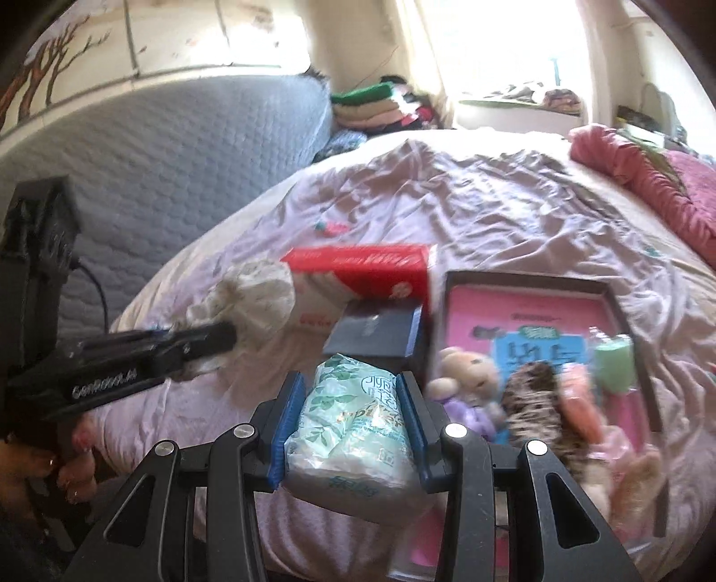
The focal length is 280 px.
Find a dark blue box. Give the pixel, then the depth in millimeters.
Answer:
[376, 336], 220 millimeters

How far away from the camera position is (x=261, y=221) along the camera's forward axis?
61.2 cm

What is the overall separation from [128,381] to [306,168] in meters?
1.200

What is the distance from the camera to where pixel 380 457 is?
0.253 feet

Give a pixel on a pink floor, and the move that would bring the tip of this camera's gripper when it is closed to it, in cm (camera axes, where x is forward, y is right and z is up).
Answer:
[528,309], offset (13.7, 19.7, 3.3)

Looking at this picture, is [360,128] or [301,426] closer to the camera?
[301,426]

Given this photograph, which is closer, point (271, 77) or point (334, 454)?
point (334, 454)

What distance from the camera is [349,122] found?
1571mm

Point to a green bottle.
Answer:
(613, 363)

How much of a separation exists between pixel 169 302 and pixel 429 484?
0.522 metres

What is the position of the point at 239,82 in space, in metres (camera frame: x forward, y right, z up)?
(0.789, -0.471, 0.930)

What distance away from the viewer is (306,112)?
121.9cm

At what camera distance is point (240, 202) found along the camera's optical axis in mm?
839

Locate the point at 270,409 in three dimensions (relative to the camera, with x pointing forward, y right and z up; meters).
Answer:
(0.090, -0.029, -0.037)

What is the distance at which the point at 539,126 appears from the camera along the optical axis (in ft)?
6.081

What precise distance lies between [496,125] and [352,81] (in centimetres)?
147.7

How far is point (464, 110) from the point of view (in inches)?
81.70

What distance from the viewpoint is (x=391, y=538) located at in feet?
0.455

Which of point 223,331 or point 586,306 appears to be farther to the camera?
point 586,306

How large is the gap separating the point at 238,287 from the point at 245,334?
30mm

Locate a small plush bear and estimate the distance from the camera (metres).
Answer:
(470, 376), 0.182 metres
